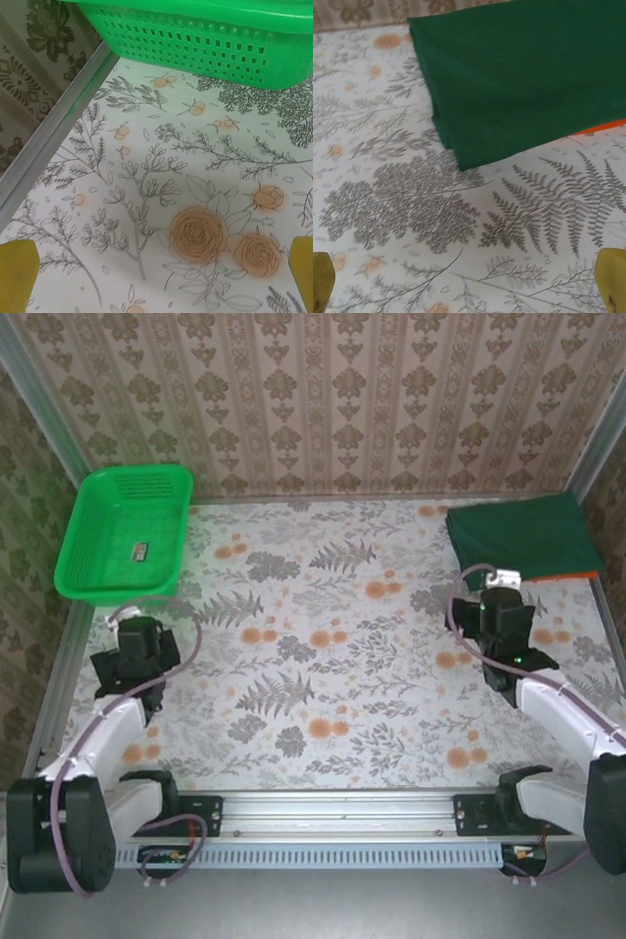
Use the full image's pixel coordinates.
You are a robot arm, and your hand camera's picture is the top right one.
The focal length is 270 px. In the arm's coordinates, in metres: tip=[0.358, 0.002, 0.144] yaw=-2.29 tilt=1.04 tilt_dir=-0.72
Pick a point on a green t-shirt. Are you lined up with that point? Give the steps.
Green t-shirt: at (541, 67)
Spot straight below the gripper: (465, 305)
Gap right in the image ≈ 0.091 m
Gap up in the image ≈ 0.226 m
Image right, in the arm's axes = (cos(yaw), sin(yaw)) = (cos(-2.29), sin(-2.29)) = (-0.659, -0.752)
Image up, in the arm's axes = (-sin(yaw), cos(yaw)) = (0.752, -0.659)
Move = gap right × image right + gap up × image up = 0.091 × (-0.659, -0.752) + 0.226 × (0.752, -0.659) = (0.110, -0.217) m
Goal = tip + move = (0.358, 0.002) + (0.110, -0.217) = (0.468, -0.215) m
Length of the move = √(0.110² + (-0.217)²) = 0.243 m
Lined up (within 0.02 m)? 0.243 ≥ 0.02, so no
